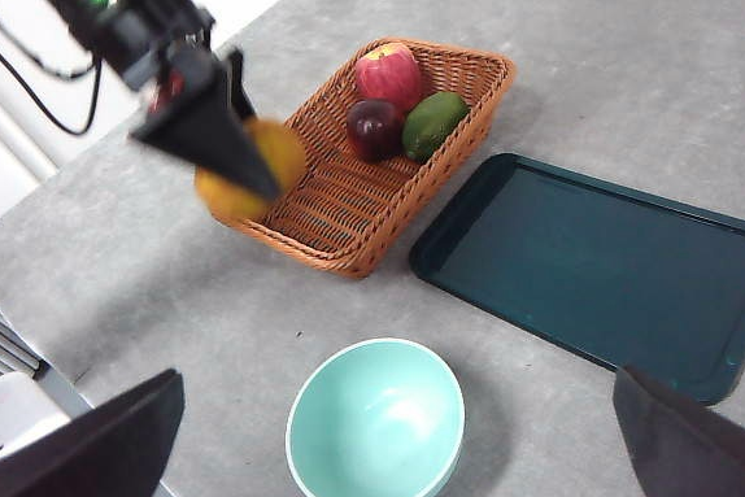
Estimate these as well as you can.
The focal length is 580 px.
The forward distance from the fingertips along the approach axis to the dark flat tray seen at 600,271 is 13 inches.
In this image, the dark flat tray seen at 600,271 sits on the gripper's right.
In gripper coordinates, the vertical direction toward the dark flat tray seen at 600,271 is down.
